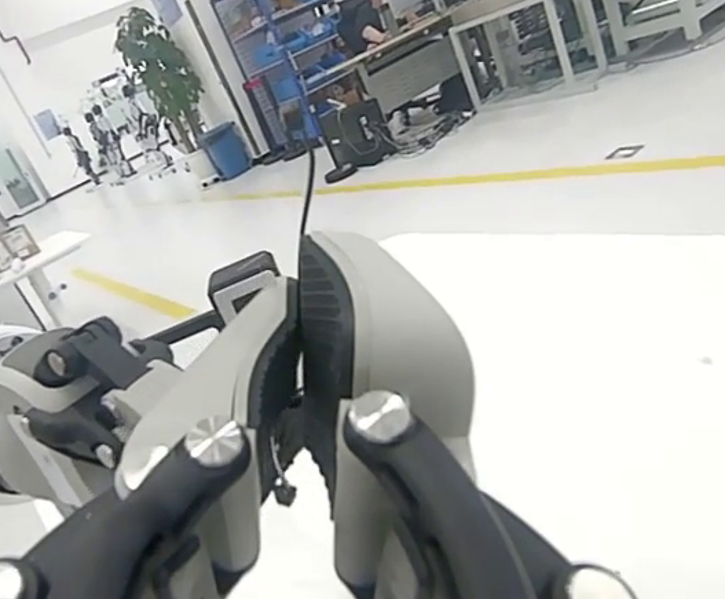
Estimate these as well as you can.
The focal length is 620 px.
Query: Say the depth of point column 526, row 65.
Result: 13.2 feet.
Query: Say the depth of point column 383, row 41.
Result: 13.0 feet.
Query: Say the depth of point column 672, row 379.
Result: 1.5 feet.
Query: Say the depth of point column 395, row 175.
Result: 12.2 feet.
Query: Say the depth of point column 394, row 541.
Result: 0.3 feet.
